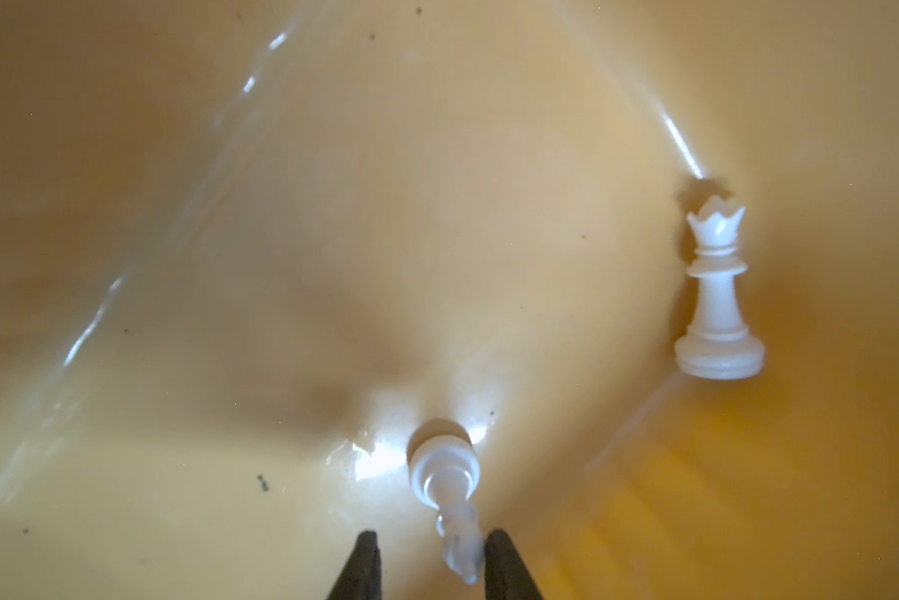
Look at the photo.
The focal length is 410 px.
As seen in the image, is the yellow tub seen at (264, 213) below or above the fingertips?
above
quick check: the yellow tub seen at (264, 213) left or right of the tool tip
left
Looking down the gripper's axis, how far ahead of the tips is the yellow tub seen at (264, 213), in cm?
about 3.1 cm
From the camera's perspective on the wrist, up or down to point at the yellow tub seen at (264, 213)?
up
